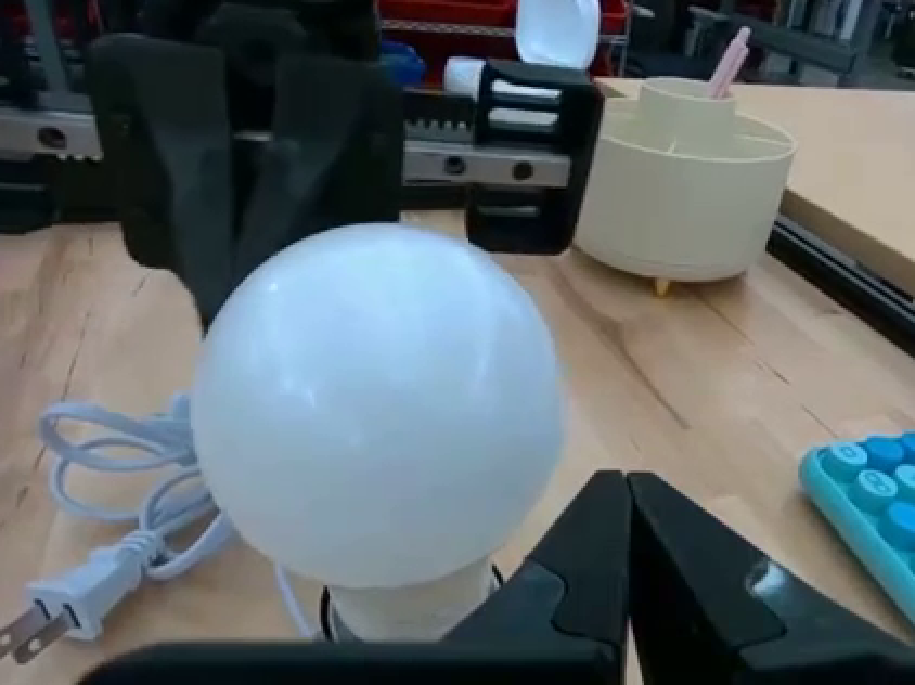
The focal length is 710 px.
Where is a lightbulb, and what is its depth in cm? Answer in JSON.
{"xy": [378, 397], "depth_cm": 10.1}
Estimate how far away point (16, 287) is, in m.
0.390
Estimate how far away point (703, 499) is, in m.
0.306
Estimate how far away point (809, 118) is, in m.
0.932
